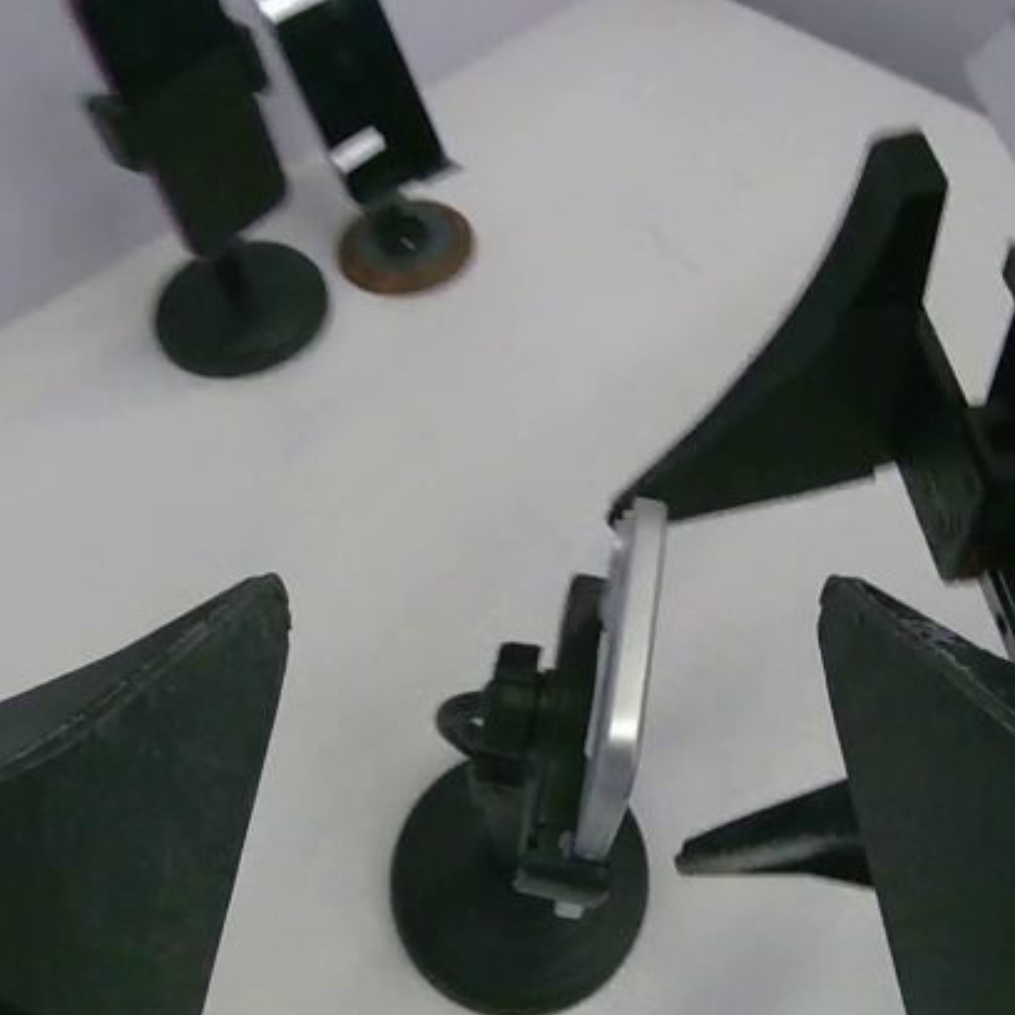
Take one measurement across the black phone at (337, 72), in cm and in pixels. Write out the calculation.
Real span ~ 6.3 cm
Edges: (301, 89), (396, 45)
Span in pixels = sqrt((396 - 301)**2 + (89 - 45)**2) = 105 px
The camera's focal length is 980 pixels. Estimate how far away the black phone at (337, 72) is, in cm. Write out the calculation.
Distance from the camera = focal length * real span / span in pixels = 980 * 6.3 / 105 = 58.8 cm
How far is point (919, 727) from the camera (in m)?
0.108
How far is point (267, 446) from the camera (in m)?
0.564
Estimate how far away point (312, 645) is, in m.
0.491
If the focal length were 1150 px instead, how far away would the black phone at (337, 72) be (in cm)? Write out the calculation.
Distance from the camera = focal length * real span / span in pixels = 1150 * 6.3 / 105 = 69.0 cm
